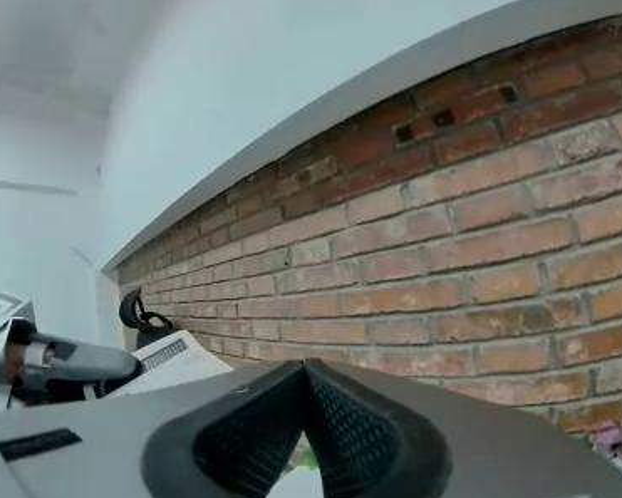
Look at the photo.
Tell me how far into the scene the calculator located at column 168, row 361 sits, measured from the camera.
Approximately 20.1 centimeters
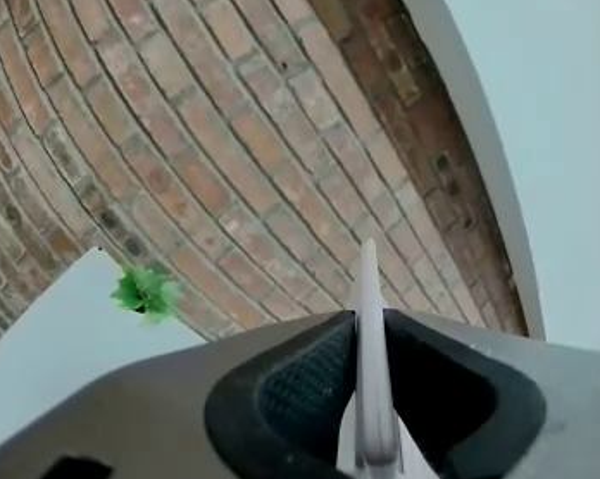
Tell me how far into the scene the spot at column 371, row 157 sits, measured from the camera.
Approximately 49.1 centimeters
